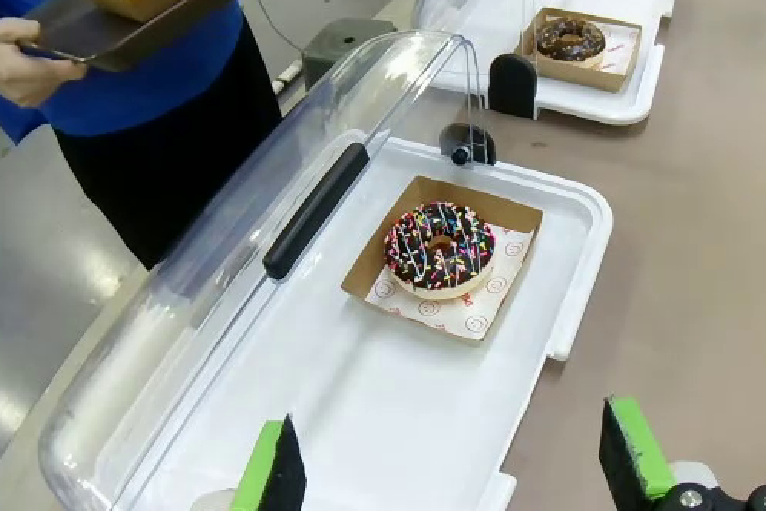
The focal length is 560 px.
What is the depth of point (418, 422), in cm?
41.3
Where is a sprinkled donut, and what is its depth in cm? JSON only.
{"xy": [439, 250], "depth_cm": 46.4}
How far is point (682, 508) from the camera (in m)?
0.09
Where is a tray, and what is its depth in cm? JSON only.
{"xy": [406, 436], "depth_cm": 40.6}
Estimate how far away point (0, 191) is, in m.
2.10
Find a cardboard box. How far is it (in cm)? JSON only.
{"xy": [607, 71], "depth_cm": 60.4}
